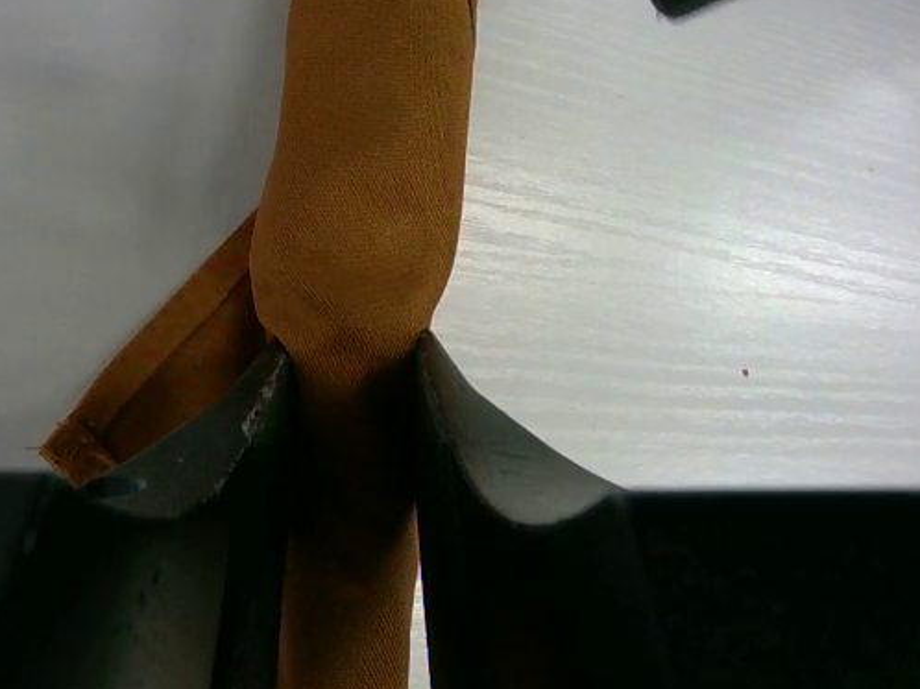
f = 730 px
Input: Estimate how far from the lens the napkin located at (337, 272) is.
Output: Approx. 13 centimetres.
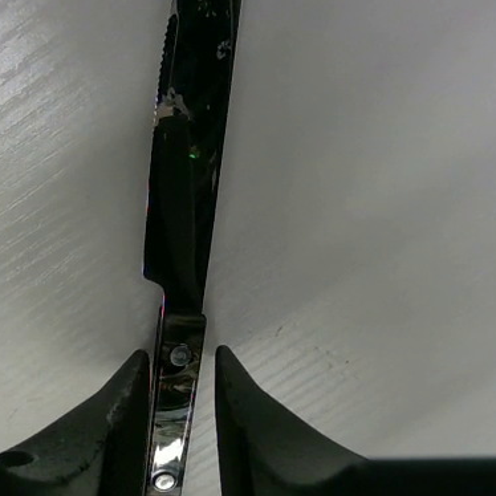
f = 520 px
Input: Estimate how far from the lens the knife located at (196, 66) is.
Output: Approx. 12 centimetres.
